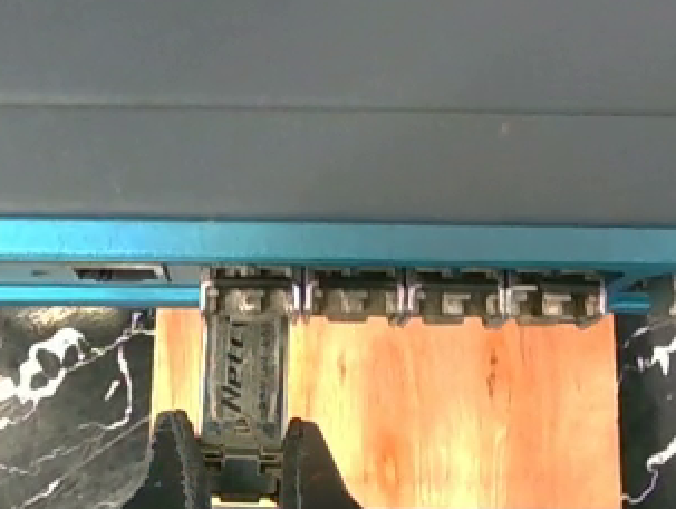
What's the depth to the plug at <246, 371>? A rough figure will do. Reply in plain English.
In camera coordinates, the plug at <246, 371> has a depth of 5 inches.

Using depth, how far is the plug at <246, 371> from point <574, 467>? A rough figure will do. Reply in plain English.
Taking depth into account, the plug at <246, 371> and point <574, 467> are 13 inches apart.

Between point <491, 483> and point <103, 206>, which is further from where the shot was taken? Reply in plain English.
Comparing how far point <103, 206> and point <491, 483> are from the camera, the farther is point <491, 483>.

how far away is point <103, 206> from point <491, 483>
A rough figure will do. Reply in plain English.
Taking depth into account, point <491, 483> and point <103, 206> are 13 inches apart.

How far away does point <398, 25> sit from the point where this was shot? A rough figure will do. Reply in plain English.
The z-distance from the camera to point <398, 25> is 5 inches.

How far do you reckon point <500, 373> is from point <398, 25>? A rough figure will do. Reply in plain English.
The segment joining point <500, 373> and point <398, 25> has a length of 13 inches.

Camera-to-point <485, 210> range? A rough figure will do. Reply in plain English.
The distance between the camera and point <485, 210> comes out to 5 inches.

